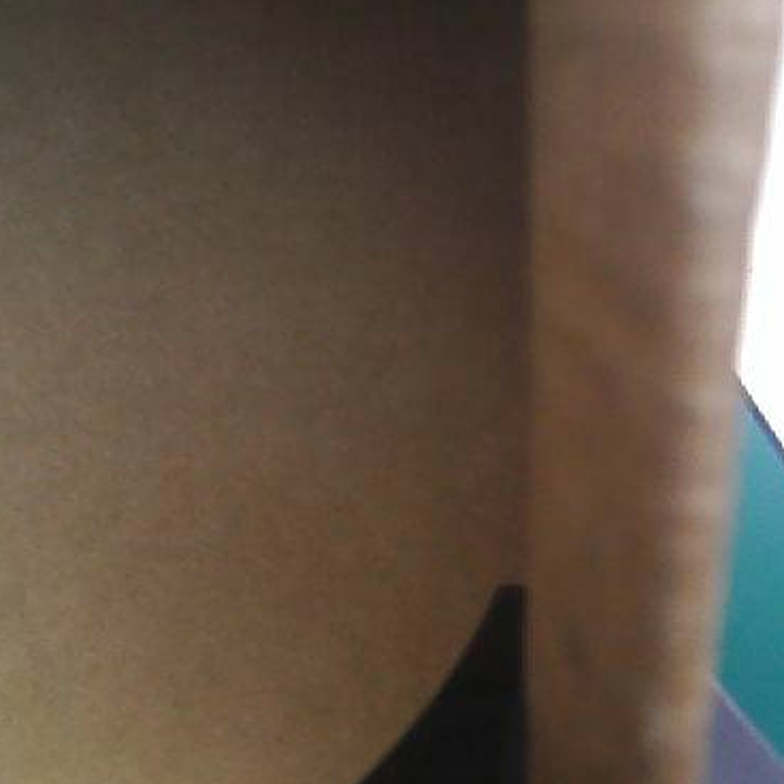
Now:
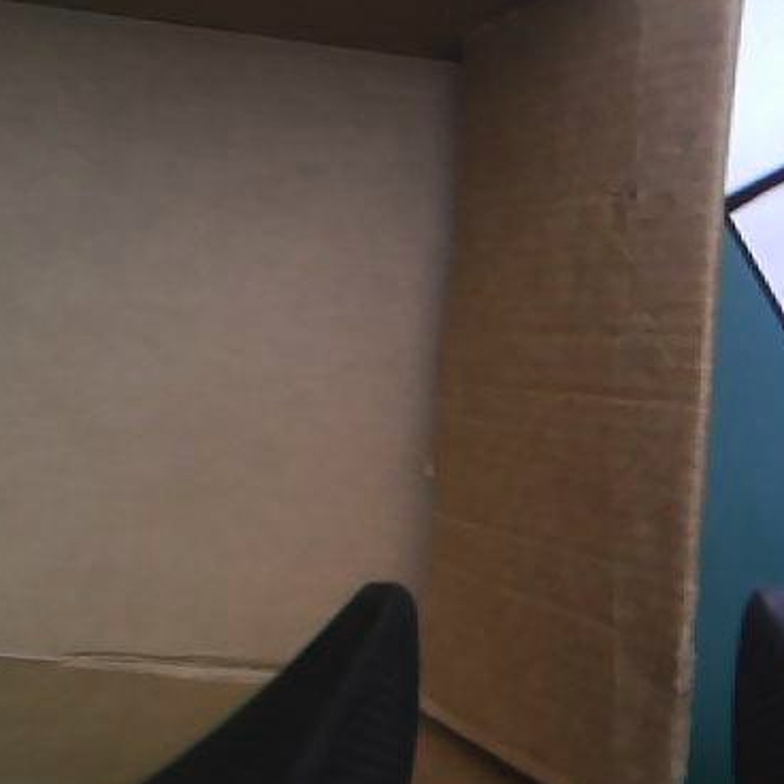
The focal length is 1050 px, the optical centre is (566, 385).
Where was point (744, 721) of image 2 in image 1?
on the gripper
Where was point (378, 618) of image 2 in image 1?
on the gripper
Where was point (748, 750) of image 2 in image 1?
on the gripper
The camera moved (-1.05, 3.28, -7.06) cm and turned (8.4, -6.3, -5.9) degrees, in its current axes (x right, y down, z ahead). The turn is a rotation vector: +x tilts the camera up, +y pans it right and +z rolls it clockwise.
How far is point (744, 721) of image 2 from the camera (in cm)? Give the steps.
In image 1: it moves with the camera, so can't triangulate
Depth by eye ≈ 11.4 cm
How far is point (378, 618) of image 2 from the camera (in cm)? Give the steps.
In image 1: it moves with the camera, so can't triangulate
Depth by eye ≈ 10.6 cm
